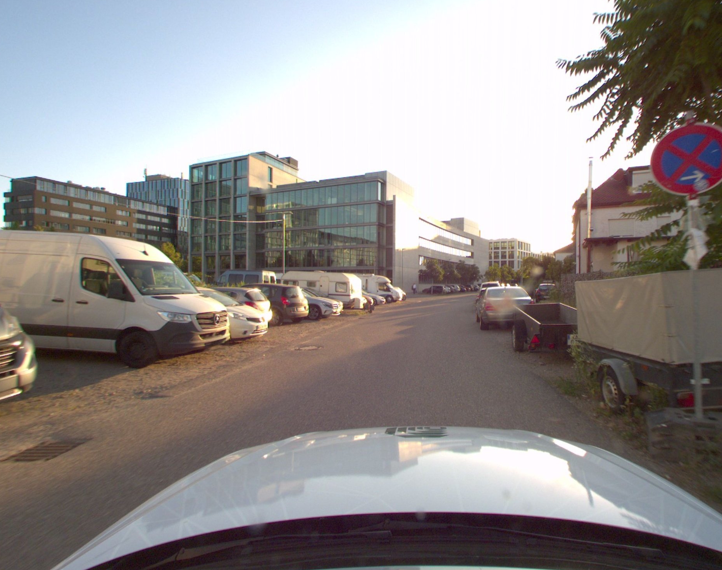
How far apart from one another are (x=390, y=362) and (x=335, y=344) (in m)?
3.03

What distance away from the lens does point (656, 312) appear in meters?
3.34

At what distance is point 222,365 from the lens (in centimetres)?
813

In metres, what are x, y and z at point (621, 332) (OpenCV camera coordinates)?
(3.06, 0.56, 4.04)

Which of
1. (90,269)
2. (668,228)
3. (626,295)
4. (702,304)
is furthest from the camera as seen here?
(90,269)

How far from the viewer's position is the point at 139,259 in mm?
8529

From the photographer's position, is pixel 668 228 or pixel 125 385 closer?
pixel 668 228

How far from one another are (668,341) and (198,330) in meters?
7.77

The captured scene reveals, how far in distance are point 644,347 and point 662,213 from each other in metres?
2.03

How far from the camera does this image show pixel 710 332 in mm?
3231

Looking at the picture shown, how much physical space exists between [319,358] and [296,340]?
10.1 ft

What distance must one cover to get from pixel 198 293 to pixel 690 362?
9.04 m

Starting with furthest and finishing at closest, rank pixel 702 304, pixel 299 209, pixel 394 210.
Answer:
pixel 299 209 → pixel 394 210 → pixel 702 304

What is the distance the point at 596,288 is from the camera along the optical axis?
15.1ft

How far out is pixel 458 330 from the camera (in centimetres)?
1261

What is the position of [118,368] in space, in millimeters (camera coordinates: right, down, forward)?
(-4478, 1548, 7752)

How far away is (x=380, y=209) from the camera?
6143 centimetres

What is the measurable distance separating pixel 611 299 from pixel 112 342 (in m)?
8.64

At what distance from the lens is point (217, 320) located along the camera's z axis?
28.4 feet

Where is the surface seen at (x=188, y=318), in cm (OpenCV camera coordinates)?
(-338, 67, 809)

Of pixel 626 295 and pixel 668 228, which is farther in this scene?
pixel 668 228

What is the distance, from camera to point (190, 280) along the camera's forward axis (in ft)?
31.6

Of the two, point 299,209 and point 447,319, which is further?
point 299,209
